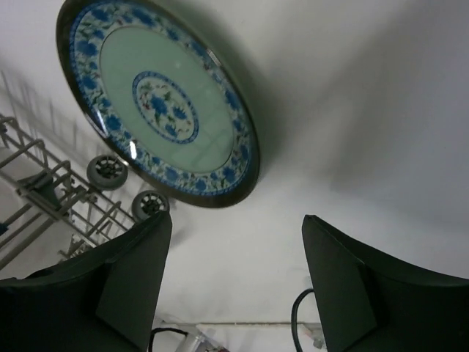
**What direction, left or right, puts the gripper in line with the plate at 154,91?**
left

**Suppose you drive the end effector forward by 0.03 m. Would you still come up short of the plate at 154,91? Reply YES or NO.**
YES

